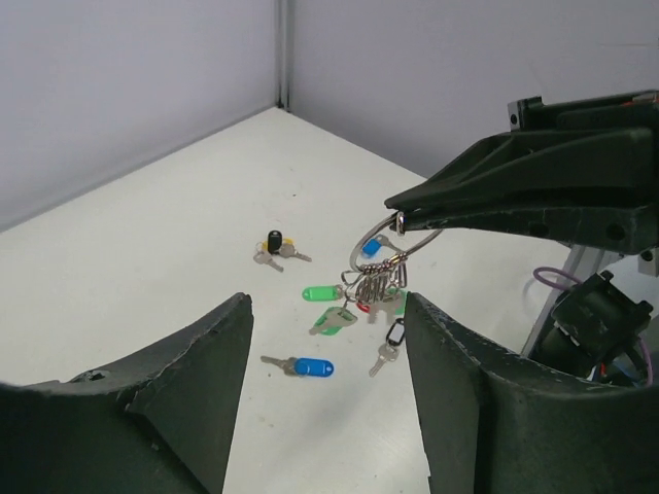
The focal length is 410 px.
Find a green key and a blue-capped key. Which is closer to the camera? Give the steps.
Green key: at (325, 292), depth ≈ 57.8 cm
Blue-capped key: at (316, 367), depth ≈ 49.2 cm
Depths: 49.2 < 57.8
Closer: blue-capped key
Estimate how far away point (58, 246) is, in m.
0.600
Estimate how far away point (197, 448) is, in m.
0.087
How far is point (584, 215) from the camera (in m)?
0.180
